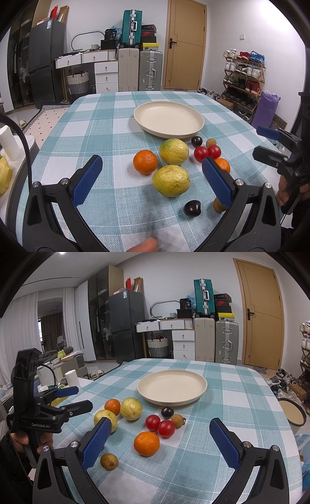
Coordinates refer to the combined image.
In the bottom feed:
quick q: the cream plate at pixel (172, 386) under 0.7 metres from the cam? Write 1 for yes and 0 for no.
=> 1
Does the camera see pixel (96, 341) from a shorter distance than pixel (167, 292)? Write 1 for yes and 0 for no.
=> 0
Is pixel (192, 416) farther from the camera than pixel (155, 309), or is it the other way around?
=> pixel (155, 309)
